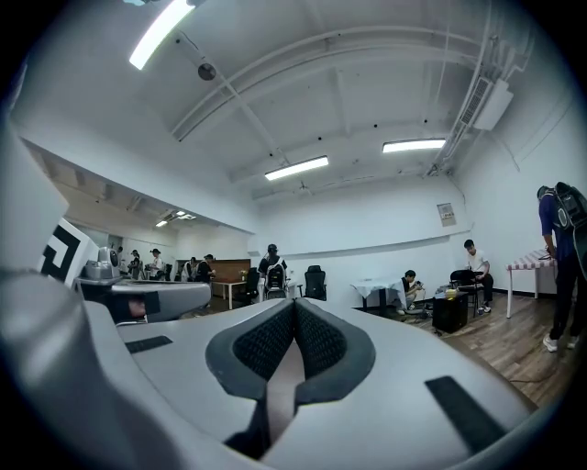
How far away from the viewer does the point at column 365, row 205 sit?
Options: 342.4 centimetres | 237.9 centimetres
342.4 centimetres
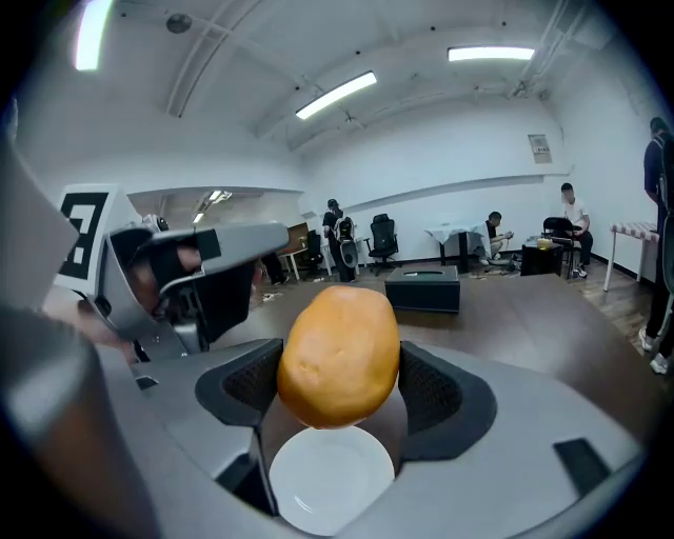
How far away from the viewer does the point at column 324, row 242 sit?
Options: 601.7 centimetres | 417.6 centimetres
417.6 centimetres
